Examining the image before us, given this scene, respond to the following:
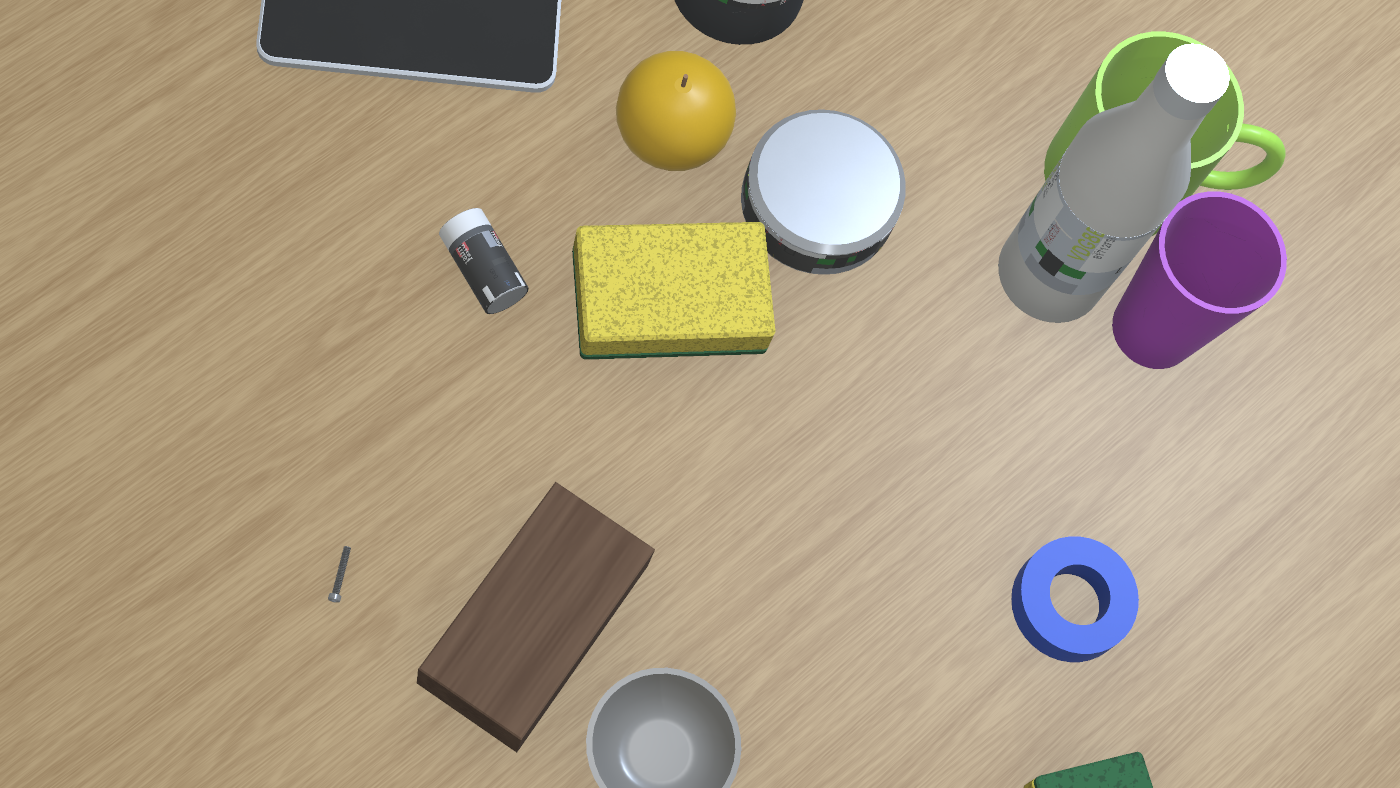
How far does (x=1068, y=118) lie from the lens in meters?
1.213

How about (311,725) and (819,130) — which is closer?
(311,725)

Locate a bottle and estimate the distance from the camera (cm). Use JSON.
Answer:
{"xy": [1110, 191], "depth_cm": 107.9}

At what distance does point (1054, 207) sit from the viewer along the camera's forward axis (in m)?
1.126

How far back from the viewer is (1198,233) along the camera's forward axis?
1168 millimetres

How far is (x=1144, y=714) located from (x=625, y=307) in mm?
338

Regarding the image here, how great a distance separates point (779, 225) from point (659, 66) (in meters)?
0.104

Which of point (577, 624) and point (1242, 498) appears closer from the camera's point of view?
point (577, 624)

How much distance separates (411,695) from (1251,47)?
23.98 inches

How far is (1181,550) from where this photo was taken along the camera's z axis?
1.181 metres

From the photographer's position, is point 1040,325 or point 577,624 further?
point 1040,325

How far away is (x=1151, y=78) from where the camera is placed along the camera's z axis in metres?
1.219

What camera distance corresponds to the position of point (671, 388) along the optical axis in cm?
117.2

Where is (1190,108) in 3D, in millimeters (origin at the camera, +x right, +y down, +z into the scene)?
(222, -129, 1012)

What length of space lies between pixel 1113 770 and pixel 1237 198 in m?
0.295

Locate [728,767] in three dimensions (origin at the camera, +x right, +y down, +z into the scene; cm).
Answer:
(1.4, 18.2, 108.9)

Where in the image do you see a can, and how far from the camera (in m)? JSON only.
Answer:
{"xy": [823, 191], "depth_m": 1.184}

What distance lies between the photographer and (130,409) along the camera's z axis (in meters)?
1.128

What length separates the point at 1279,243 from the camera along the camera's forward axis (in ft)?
3.709
